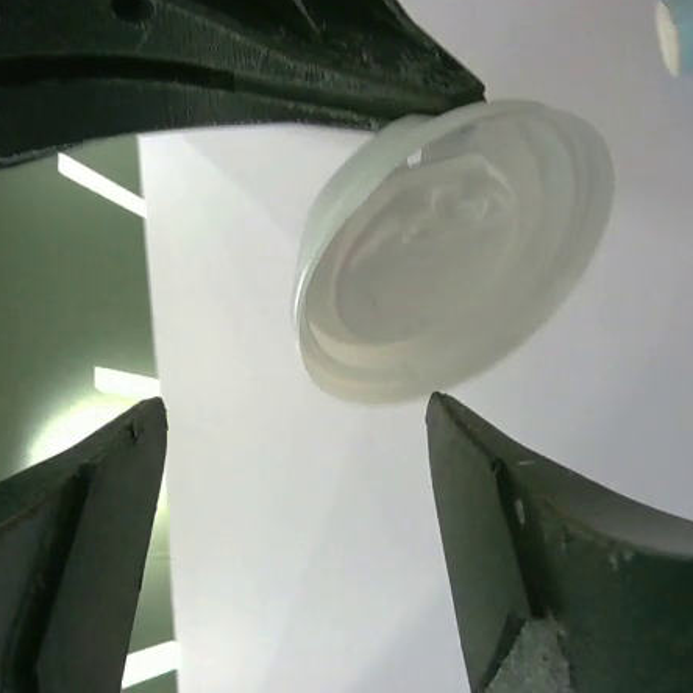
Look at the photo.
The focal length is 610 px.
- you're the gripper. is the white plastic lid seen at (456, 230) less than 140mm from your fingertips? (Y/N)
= Y
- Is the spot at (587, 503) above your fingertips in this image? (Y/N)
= N
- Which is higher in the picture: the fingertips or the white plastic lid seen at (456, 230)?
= the white plastic lid seen at (456, 230)
